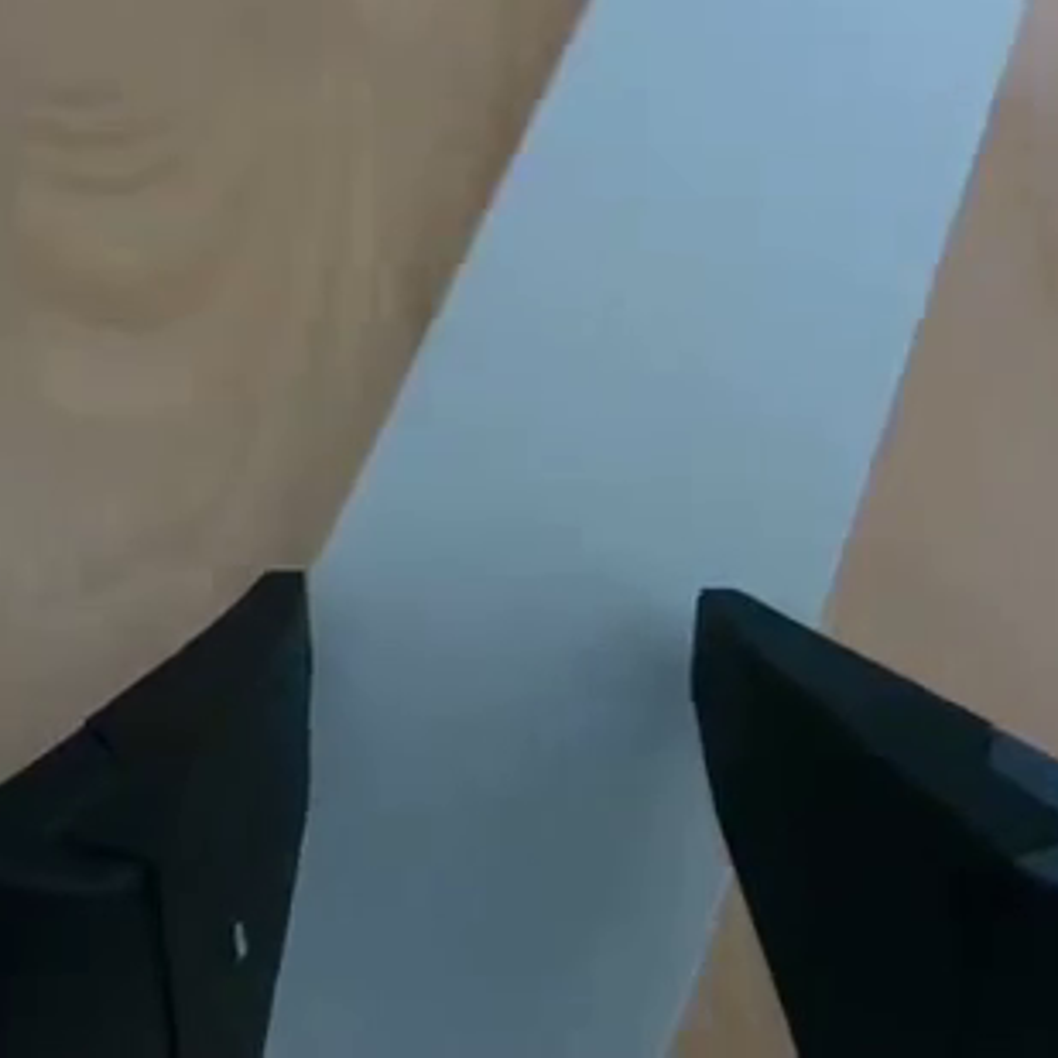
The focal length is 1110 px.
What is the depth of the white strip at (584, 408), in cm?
11.9
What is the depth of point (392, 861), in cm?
10.8
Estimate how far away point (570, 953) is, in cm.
10.8
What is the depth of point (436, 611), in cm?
11.3
